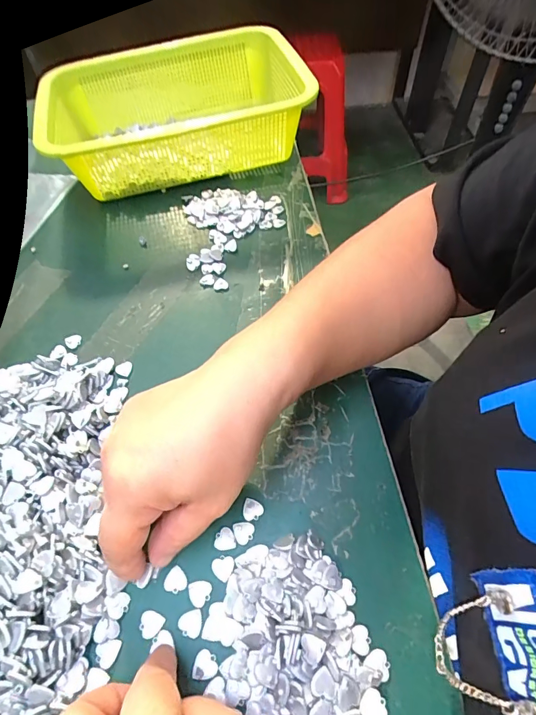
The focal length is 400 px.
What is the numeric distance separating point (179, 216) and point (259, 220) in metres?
0.082

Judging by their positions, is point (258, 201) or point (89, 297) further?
point (258, 201)

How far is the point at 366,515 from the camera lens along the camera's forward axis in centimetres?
23.4

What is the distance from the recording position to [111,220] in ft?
1.307

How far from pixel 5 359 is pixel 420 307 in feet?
1.000

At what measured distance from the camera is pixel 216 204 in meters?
0.397

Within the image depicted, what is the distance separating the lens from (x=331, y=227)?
5.144 feet

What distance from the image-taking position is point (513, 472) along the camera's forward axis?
0.491 ft

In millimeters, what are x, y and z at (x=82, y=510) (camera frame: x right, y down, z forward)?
(-105, 86, 225)

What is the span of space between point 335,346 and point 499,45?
60.5 cm

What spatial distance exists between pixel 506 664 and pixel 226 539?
13.8 centimetres

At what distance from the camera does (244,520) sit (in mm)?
234

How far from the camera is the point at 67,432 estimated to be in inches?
10.26

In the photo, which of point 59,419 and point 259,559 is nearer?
point 259,559

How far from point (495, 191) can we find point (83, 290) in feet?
1.041

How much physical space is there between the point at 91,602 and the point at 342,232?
1.554 m

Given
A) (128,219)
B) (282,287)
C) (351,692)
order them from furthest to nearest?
(128,219)
(282,287)
(351,692)

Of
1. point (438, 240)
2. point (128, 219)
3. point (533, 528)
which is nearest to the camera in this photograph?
point (533, 528)

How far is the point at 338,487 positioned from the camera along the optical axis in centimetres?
24.3

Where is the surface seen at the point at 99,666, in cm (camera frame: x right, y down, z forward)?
(-8.3, 15.3, 19.8)

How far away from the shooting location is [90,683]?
19.3 cm

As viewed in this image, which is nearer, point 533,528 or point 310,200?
point 533,528

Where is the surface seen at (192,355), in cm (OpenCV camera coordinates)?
(-5.8, -0.1, 30.9)
